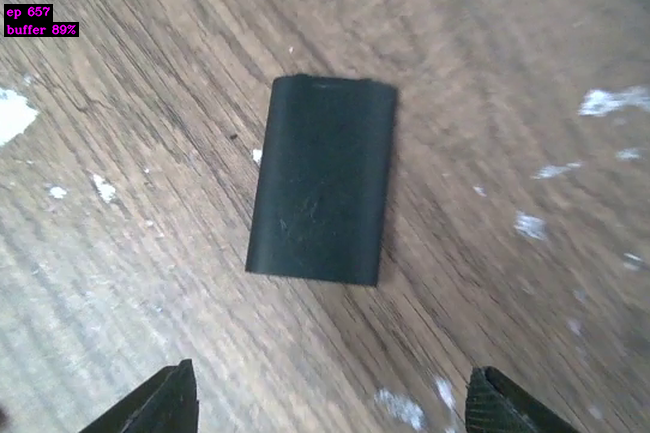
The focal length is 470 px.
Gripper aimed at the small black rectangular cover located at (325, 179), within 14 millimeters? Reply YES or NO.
NO.

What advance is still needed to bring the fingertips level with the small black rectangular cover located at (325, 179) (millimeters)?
61 millimeters.

